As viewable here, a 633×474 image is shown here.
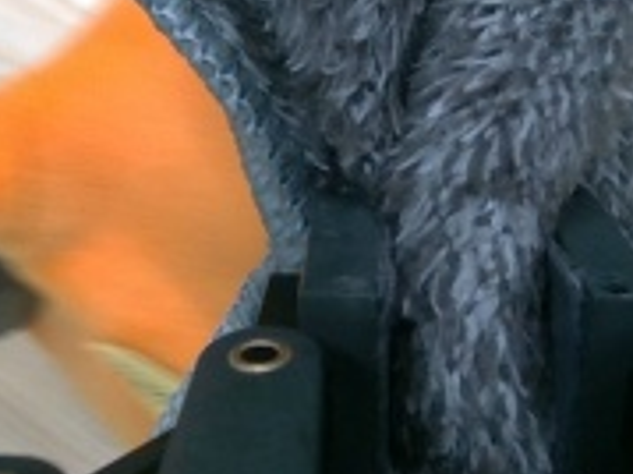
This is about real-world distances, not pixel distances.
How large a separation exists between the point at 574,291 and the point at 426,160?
0.073ft

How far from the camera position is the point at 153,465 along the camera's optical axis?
7.3 centimetres

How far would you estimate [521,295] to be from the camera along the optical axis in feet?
0.263

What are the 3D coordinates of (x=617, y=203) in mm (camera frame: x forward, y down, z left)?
(96, -4, -39)

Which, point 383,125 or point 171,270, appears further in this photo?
point 171,270

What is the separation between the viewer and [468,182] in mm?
83

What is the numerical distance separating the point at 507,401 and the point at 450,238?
0.018 meters

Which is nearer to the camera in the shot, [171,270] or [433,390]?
[433,390]

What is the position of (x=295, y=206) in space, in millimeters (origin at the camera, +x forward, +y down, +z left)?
(94, -4, 2)

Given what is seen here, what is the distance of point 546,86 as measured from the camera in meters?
0.084

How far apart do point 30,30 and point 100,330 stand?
0.166 metres

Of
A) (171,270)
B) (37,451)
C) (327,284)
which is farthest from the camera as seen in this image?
(37,451)

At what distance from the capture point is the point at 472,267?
8.1 cm

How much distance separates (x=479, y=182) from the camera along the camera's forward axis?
83 mm

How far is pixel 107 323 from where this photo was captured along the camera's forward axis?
0.410 feet

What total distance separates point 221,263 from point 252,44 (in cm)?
4.5

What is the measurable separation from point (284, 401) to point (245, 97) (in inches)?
1.53

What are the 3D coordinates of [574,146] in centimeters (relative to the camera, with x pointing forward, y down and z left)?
(8.5, -1.0, -3.0)

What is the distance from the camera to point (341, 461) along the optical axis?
0.077 metres

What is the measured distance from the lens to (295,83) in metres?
0.089

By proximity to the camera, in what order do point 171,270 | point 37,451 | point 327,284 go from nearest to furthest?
point 327,284, point 171,270, point 37,451

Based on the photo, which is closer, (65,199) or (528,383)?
(528,383)
